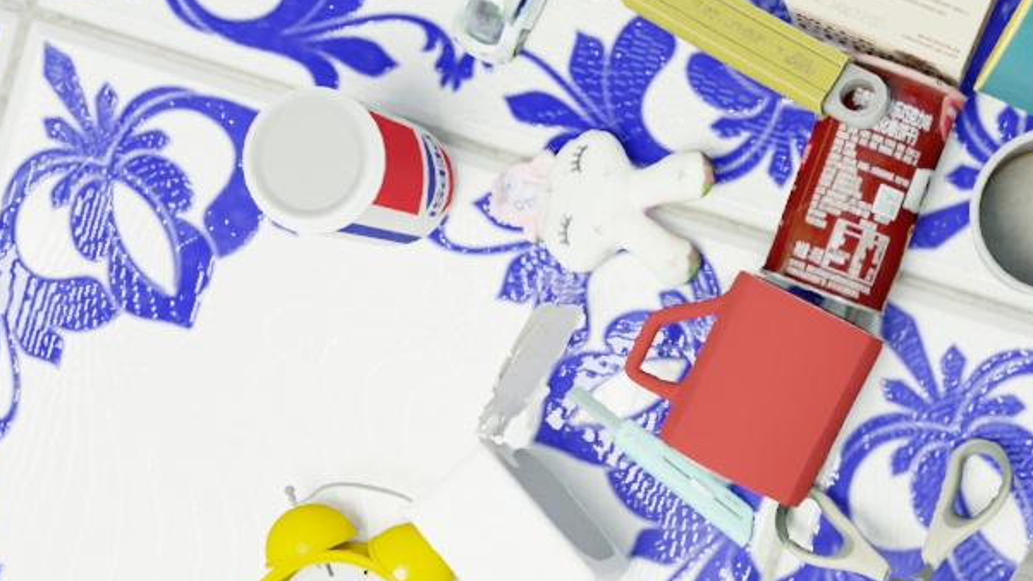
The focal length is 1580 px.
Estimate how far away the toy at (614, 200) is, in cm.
84.6
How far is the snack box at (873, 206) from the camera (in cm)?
81.4
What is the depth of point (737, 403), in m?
0.776
